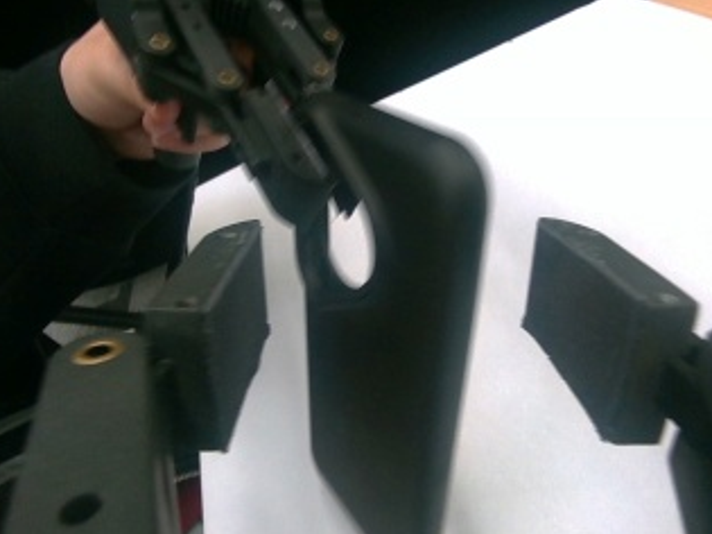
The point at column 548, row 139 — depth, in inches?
Somewhere near 15.1 in.
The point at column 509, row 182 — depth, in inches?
Somewhere near 14.4 in.
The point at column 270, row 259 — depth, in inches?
Somewhere near 15.7 in.
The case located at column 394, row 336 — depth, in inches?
Somewhere near 5.1 in.
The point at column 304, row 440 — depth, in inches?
Somewhere near 10.9 in.
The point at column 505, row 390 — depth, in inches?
Somewhere near 10.1 in.
